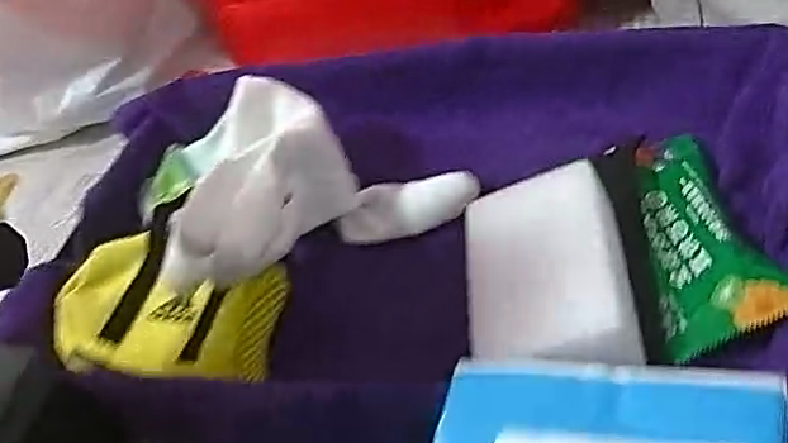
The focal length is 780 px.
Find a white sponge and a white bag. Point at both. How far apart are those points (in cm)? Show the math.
White sponge: at (546, 268), depth ≈ 24.9 cm
White bag: at (33, 12), depth ≈ 38.6 cm
Offset in the image plane ≈ 33.3 cm
Depth offset = 38.6 - 24.9 = 13.7 cm
Total distance = √(offset in the image plane² + depth offset²) = √(33.3² + 13.7²) = 36.0 cm
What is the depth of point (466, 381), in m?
0.20
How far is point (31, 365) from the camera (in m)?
0.25
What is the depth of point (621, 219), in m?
0.29
